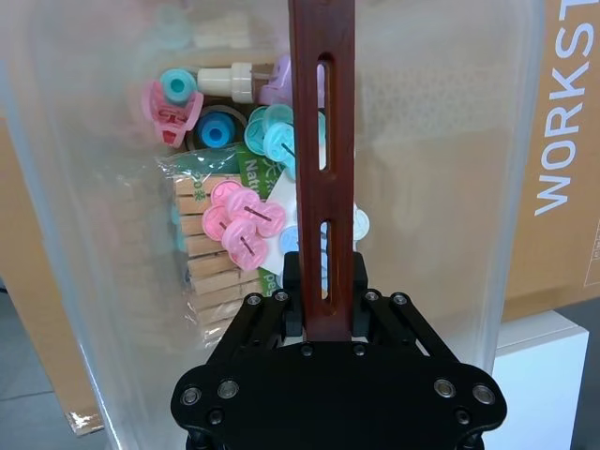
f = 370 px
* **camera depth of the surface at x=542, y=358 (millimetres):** 396
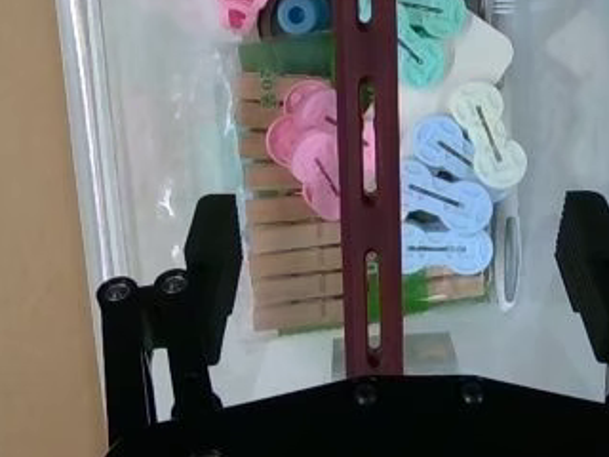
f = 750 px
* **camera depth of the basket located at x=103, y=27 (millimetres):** 245
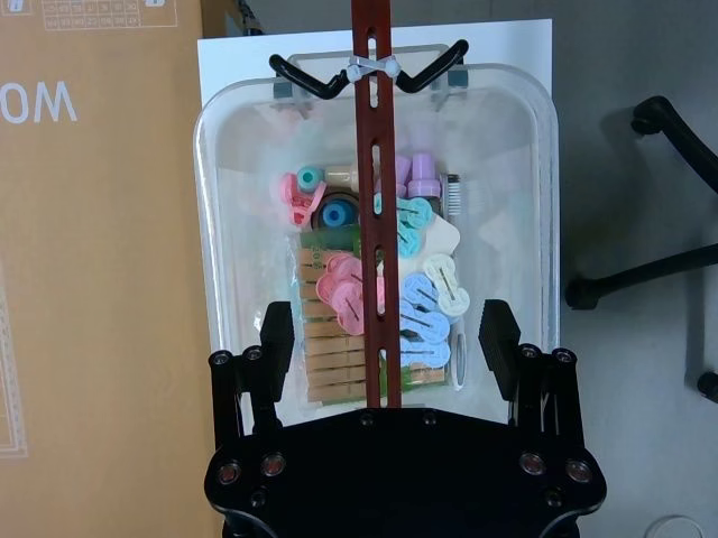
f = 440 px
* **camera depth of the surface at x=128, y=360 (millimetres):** 452
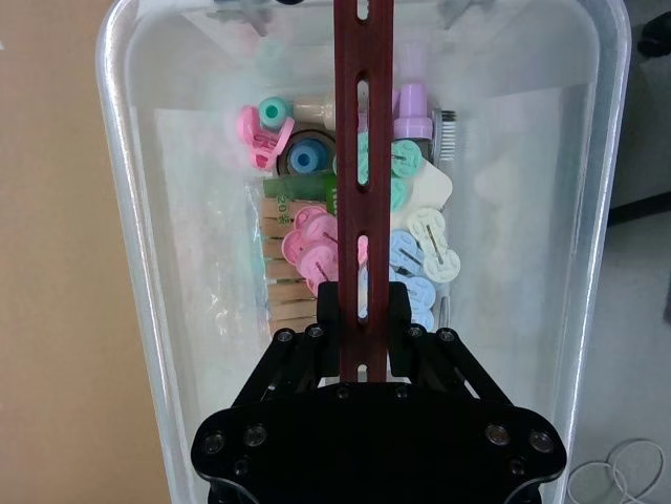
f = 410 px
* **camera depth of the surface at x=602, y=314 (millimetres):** 868
